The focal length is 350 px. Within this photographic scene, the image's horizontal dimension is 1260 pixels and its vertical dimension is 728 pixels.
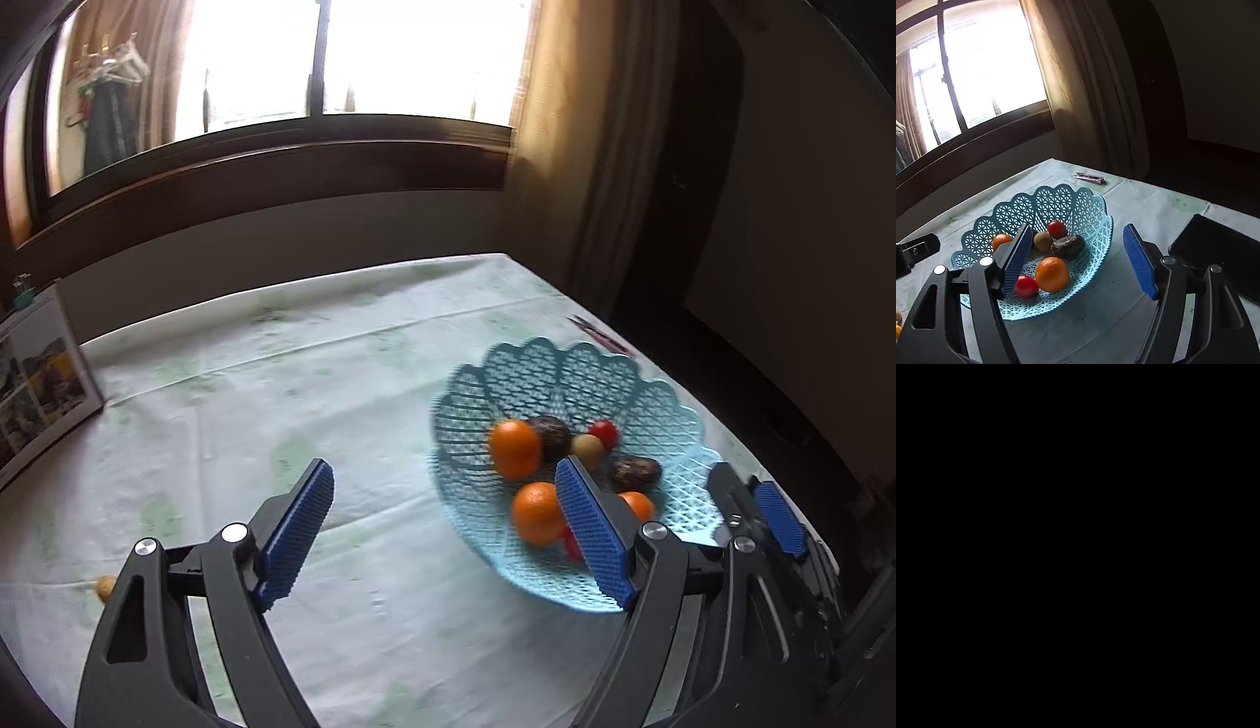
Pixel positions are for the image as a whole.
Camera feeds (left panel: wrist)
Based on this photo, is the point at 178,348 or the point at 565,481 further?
the point at 178,348

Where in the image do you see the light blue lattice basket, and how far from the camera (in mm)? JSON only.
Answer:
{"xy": [566, 365], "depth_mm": 282}

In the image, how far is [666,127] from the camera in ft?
2.939

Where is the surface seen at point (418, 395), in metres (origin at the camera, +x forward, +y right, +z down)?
(0.294, -0.022, 0.022)

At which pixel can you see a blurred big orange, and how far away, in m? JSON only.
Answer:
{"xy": [536, 514], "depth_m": 0.175}

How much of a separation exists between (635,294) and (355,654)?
1.891 m

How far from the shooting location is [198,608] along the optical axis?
131 millimetres

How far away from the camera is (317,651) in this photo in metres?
0.133

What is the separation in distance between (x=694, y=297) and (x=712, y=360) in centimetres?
51.9

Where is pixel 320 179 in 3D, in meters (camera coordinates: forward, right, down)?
(0.570, -0.241, -0.371)

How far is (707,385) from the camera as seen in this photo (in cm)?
150.9

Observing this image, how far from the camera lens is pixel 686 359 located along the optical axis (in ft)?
5.365

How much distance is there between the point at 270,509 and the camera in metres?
0.080

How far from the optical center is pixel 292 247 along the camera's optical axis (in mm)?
617

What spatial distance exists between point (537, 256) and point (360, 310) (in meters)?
0.610

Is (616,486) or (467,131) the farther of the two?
(467,131)

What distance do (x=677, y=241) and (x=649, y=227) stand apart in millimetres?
421

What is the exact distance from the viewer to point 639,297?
1.635 m

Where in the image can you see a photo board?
(39, 380)

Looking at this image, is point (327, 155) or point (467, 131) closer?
point (327, 155)
